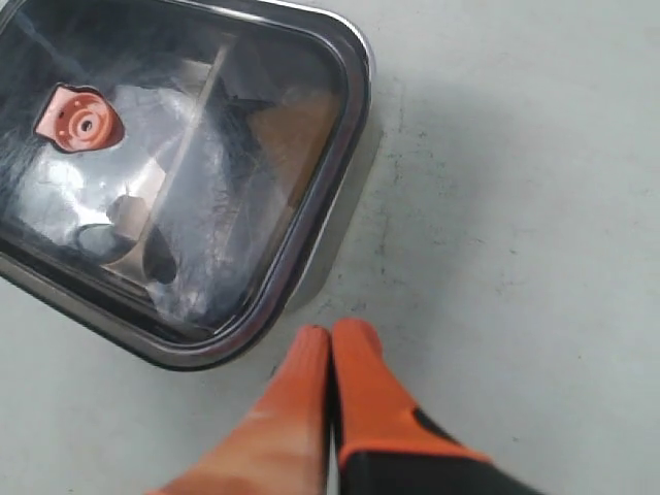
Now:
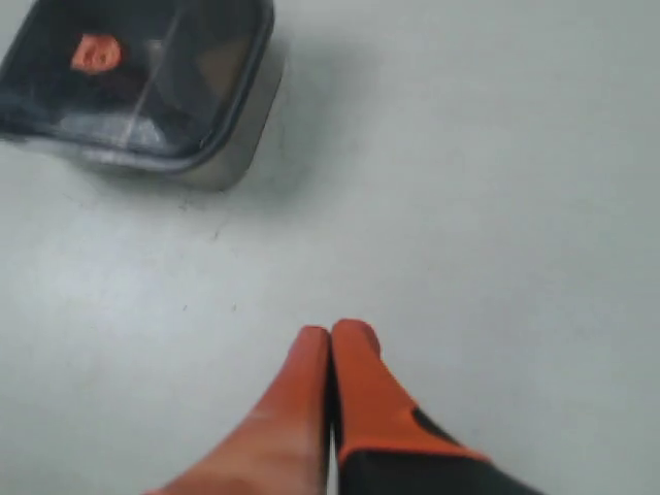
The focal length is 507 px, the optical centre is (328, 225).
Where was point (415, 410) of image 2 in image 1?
on the gripper
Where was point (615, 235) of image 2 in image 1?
out of view
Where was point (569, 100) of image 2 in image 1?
out of view
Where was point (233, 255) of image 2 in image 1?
hidden
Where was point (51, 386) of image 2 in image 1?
out of view
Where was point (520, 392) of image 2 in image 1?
out of view
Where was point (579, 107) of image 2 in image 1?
out of view
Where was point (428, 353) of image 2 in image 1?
out of view
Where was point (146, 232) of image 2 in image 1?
hidden
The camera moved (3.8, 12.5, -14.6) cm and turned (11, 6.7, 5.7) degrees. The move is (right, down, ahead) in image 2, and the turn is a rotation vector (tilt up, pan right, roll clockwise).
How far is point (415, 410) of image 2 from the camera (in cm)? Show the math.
Match in image 1: it moves with the camera, so can't triangulate
Depth ≈ 8.1 cm
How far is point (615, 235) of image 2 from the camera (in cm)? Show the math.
Match in image 1: out of view, so can't triangulate
Depth ≈ 31.6 cm
